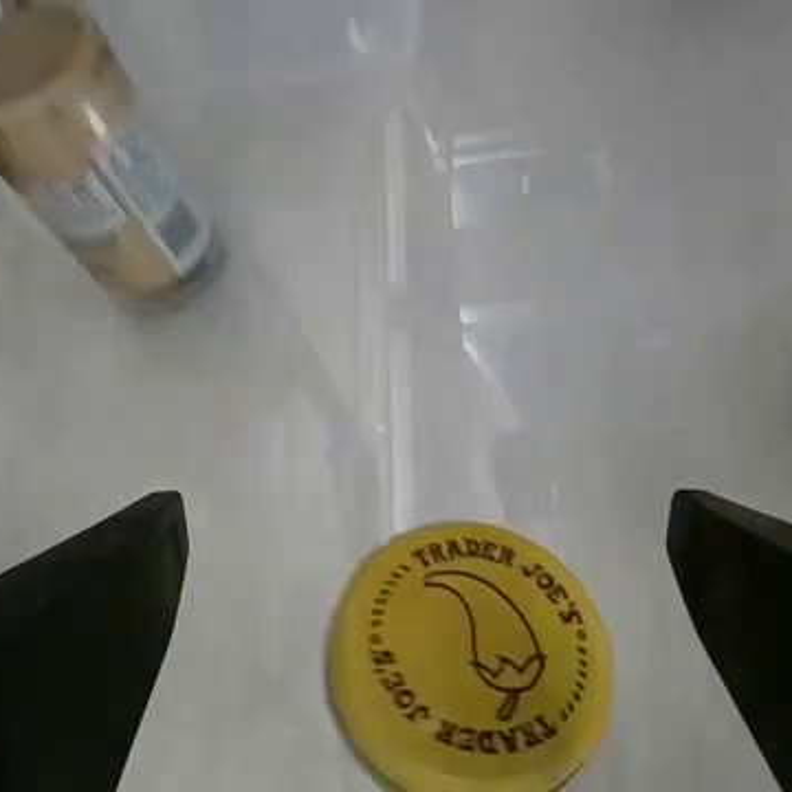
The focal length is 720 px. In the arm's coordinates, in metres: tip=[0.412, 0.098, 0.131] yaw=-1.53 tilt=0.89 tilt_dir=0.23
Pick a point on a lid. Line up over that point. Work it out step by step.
Lid: at (469, 658)
Spot straight below the gripper: (458, 562)
Offset right in the image ~ 0.001 m
Offset up in the image ~ -0.017 m
Image right, in the arm's axes = (cos(yaw), sin(yaw)) = (cos(-1.53), sin(-1.53)) = (0.041, -0.999)
Image up, in the arm's axes = (-sin(yaw), cos(yaw)) = (0.999, 0.041)
Move = offset right * image right + offset up * image up = 0.001 * (0.041, -0.999) + (-0.017) * (0.999, 0.041) = (-0.017, -0.002) m
Target = tip + move = (0.412, 0.098) + (-0.017, -0.002) = (0.395, 0.096) m
Length of the move = sqrt((-0.017)**2 + (-0.002)**2) = 0.017 m
Lined up already (within 0.02 m)? 0.017 < 0.02, so yes
